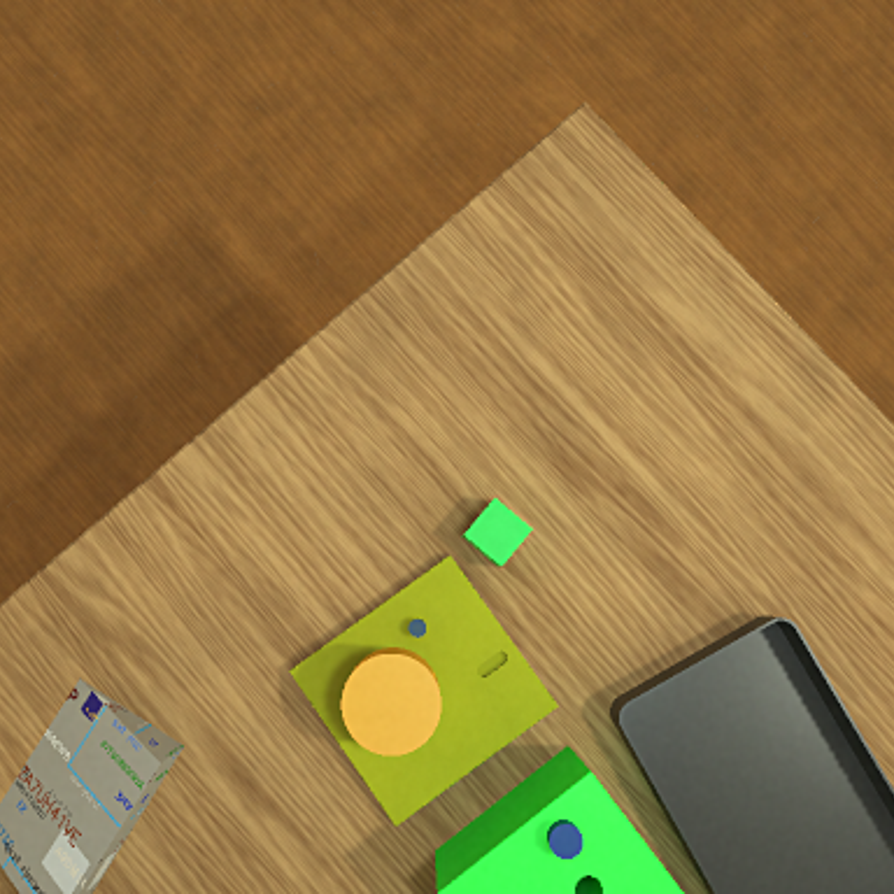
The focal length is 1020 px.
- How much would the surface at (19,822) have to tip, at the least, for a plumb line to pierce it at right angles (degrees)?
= 37
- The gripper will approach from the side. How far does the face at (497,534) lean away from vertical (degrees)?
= 90
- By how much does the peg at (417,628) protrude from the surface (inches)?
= 0.3
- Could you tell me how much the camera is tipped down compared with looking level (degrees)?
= 83
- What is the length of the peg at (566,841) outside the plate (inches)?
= 0.4
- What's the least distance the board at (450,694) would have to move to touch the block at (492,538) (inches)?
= 0.5
